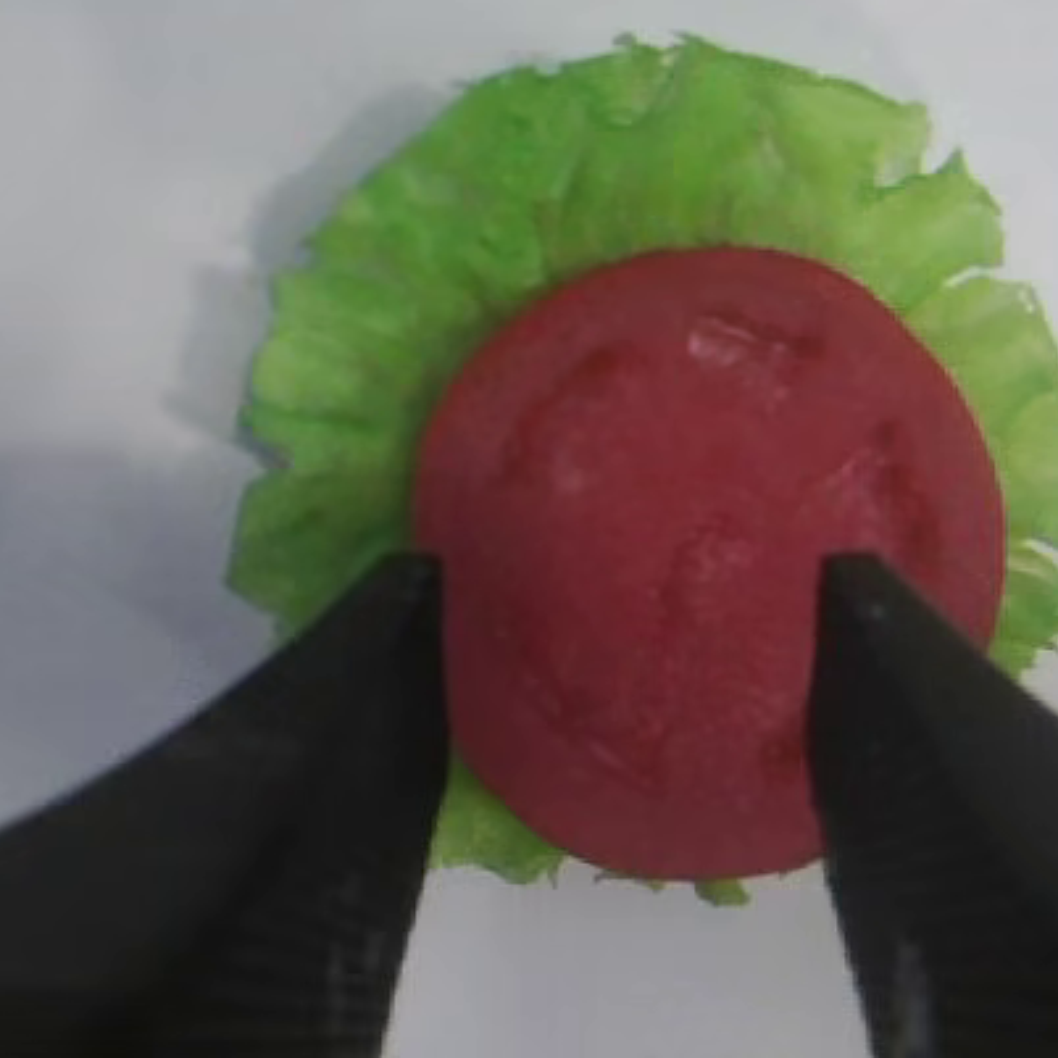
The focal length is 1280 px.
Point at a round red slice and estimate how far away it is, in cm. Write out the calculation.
Location: (698, 425)
Opposite edges: (498, 790), (882, 306)
Size in the image = √((882 - 498)² + (790 - 306)²) = 618 px
Real size ≈ 7.7 cm
Depth = focal length × real size / size in the image = 1280 × 7.7 / 618 = 15.9 cm
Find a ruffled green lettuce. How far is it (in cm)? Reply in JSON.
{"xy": [569, 169], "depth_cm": 17.1}
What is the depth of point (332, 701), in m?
0.088
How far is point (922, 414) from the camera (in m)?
0.162
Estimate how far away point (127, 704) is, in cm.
18.9
